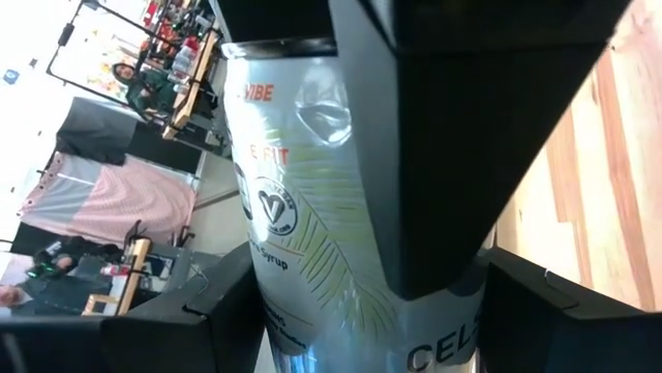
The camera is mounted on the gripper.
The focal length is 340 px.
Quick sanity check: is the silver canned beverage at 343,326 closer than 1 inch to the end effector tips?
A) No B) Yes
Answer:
A
